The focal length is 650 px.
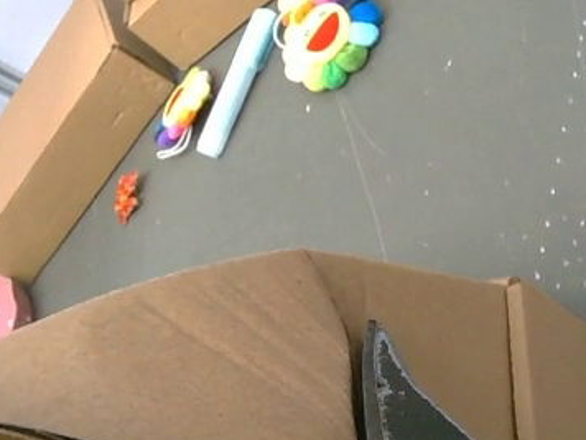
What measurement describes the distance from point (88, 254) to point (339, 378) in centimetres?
53.2

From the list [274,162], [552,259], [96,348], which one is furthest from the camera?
[274,162]

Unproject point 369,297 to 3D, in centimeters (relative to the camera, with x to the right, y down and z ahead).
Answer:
(1.8, 1.8, 15.0)

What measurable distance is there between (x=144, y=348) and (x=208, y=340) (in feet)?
0.04

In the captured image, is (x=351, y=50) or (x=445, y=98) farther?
(x=351, y=50)

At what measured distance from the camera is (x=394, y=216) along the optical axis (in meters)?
0.34

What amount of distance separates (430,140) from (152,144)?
12.57 inches

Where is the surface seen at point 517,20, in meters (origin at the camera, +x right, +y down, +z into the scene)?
(0.116, -0.103, 0.327)

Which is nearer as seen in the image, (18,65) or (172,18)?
(172,18)

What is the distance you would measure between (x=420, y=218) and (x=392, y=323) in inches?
7.13

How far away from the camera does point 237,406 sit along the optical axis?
0.10 metres

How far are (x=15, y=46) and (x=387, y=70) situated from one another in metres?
0.67

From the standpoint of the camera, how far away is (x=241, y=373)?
0.352 ft

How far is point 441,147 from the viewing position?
13.13 inches

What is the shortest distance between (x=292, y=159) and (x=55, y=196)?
0.978 feet

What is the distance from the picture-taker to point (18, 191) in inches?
24.45

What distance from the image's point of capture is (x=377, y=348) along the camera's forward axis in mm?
127

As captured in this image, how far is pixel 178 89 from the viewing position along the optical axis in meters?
0.56

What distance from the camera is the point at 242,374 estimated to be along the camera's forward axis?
10.7 centimetres

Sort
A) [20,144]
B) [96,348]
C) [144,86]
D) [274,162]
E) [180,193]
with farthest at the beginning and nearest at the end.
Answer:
[20,144] → [144,86] → [180,193] → [274,162] → [96,348]

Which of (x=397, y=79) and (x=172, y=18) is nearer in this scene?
(x=397, y=79)

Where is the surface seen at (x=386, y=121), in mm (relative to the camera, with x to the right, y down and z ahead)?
(54, -57, 375)

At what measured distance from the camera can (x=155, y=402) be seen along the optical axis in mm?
97
